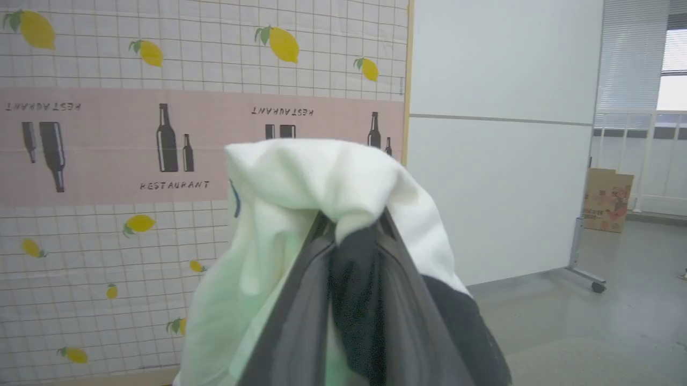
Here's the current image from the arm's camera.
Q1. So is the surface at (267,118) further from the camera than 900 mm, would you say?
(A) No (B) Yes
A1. (A) No

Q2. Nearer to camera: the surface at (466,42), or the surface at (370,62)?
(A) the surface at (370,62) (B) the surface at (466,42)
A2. (A) the surface at (370,62)

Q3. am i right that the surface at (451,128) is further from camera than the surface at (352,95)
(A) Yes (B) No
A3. (A) Yes

